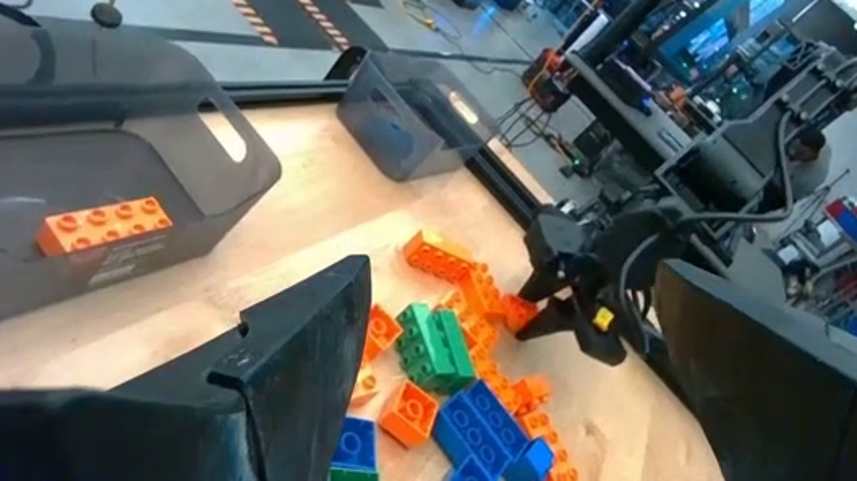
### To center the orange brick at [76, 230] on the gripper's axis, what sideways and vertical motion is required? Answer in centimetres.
left: 23.8 centimetres, down: 6.8 centimetres

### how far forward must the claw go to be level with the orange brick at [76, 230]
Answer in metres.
0.182 metres

